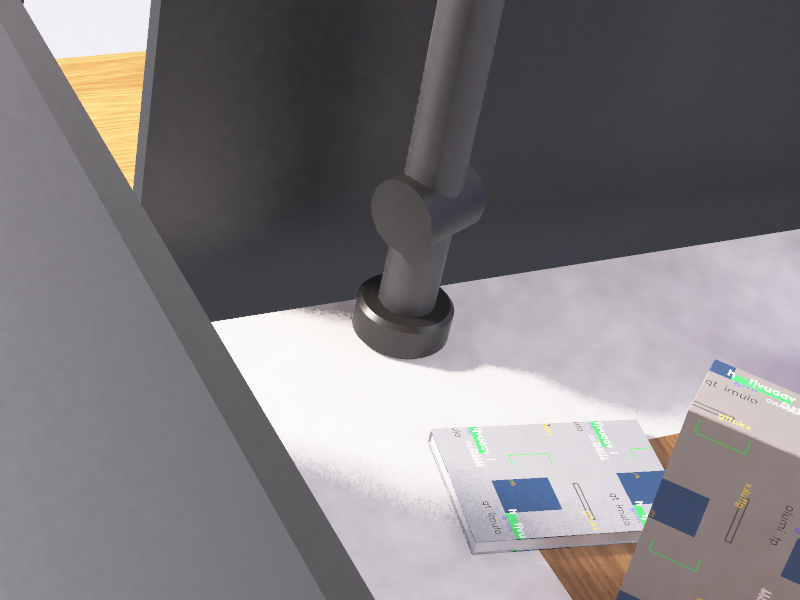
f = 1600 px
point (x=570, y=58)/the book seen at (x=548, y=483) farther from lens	Point (x=570, y=58).
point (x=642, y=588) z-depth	1.10 m.
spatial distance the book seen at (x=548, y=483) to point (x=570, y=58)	0.41 m.
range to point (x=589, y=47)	1.44 m.
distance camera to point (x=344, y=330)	1.36 m.
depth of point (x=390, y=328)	1.33 m.
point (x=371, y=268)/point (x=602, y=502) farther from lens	Point (x=371, y=268).
